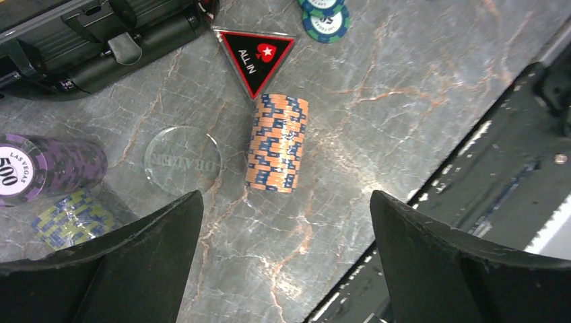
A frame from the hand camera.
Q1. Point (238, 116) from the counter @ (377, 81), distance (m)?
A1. That's roughly 0.123 m.

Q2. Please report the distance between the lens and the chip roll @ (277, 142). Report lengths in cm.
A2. Estimated at 20.1 cm.

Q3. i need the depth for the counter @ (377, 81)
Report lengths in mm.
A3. I'd estimate 251 mm.

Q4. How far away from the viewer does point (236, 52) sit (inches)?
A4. Roughly 8.9 in.

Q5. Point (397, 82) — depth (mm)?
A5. Depth: 253 mm.

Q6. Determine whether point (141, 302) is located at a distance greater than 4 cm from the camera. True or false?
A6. true

